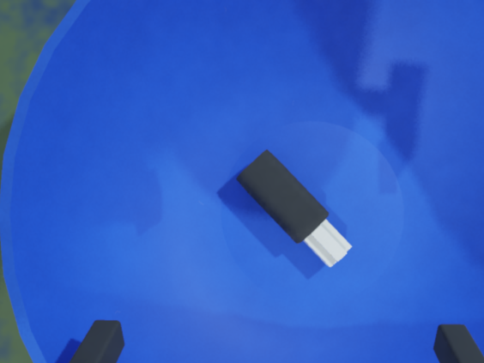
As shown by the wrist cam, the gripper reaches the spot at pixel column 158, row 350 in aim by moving down.
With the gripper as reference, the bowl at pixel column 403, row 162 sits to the right.
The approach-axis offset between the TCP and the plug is 0.056 m.
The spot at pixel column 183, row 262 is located 0.062 m from the end effector's fingertips.
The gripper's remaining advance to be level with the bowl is 0.078 m.
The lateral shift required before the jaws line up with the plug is 0.006 m to the right.
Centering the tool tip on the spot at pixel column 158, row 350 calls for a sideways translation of 0.041 m to the left.
